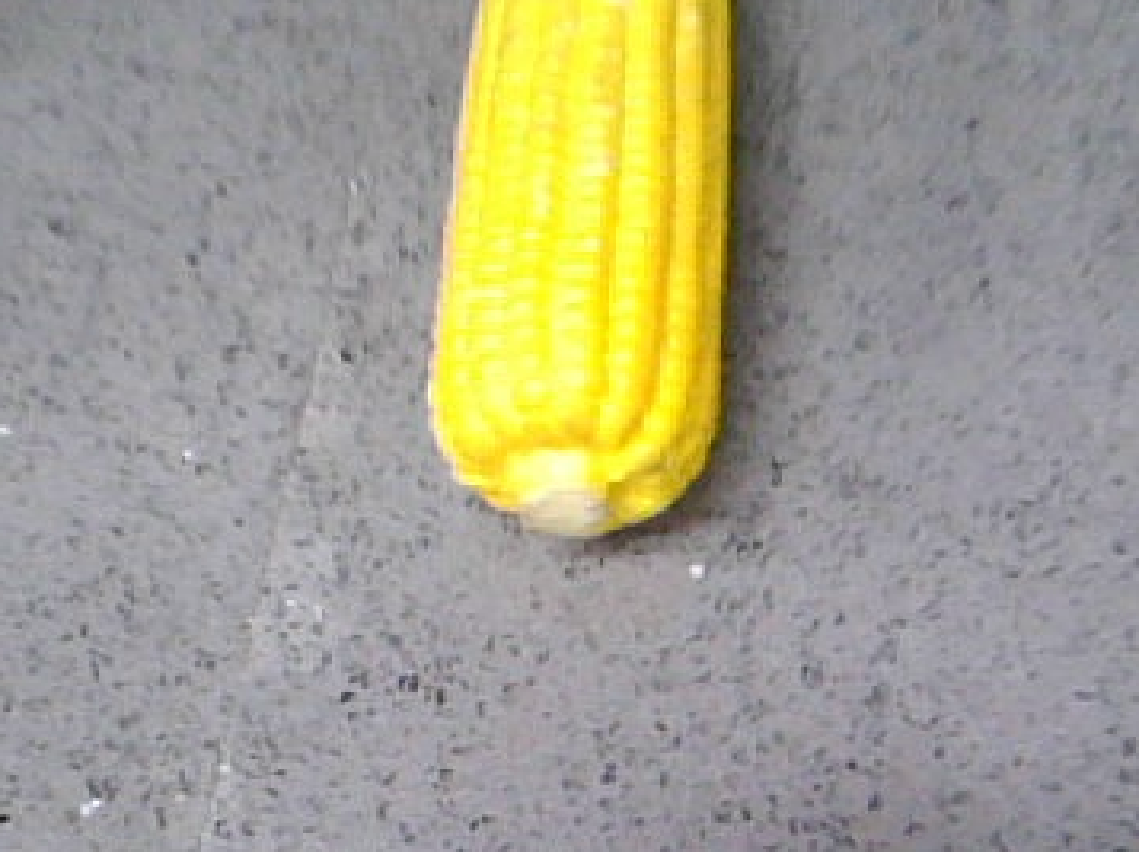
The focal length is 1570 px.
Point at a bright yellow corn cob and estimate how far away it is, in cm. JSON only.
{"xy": [579, 358], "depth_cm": 24.2}
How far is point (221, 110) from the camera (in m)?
0.321
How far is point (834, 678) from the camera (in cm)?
27.1
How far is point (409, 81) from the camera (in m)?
0.323
